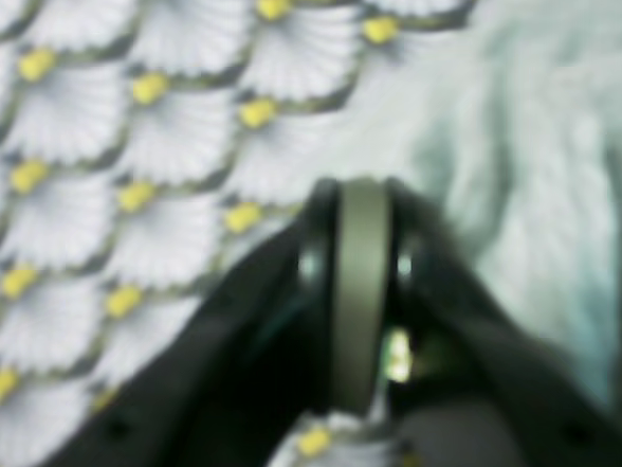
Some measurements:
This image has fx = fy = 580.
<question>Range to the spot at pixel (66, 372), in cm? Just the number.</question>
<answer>14.0</answer>
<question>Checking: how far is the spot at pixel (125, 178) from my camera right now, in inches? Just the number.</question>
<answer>5.5</answer>
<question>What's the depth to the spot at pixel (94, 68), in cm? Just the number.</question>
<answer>13.8</answer>
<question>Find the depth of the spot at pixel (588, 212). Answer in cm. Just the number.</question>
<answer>13.4</answer>
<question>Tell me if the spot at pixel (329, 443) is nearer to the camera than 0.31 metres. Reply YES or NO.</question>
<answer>YES.</answer>
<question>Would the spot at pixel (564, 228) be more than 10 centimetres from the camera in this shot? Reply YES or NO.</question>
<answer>YES.</answer>
